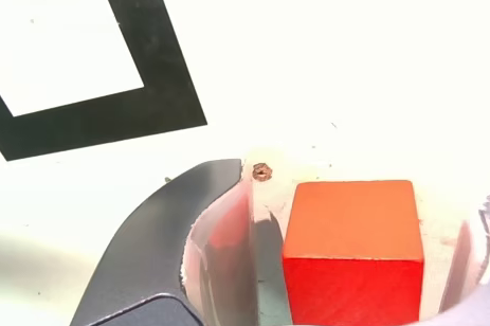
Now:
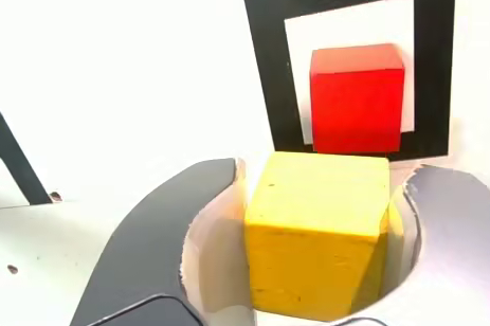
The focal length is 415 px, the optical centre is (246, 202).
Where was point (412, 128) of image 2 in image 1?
[138, 77]
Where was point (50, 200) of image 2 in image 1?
out of view
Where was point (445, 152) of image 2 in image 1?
[202, 115]
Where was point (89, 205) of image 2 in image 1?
out of view
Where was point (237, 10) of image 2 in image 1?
out of view
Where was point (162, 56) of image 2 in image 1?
out of view
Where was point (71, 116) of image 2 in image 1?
out of view
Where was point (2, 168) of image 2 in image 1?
out of view
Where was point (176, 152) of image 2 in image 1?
out of view
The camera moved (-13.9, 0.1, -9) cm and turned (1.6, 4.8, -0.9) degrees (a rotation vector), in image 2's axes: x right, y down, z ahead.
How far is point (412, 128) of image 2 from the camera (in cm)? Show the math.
Same point in image 1: (138, 77)
Lens distortion: small
Corrected for the turn = (138, 77) rotated by (-1.6, -4.8, 0.9) degrees = (103, 85)
Parallax in x = 103 - 412 = -309 px
Pixels from centre = 103 - 246 = -143 px
Depth = (focal length * move right - pixels from centre * move ahead) / parallax = (415 * (-13.9) - (-143) * (-9)) / (-309) = (-5768.5 - 1287) / (-309) = -7055.5 / (-309) = 22.8 cm
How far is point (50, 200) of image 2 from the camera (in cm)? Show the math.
Same point in image 1: out of view, so can't triangulate
Estimated depth ≈ 30.1 cm
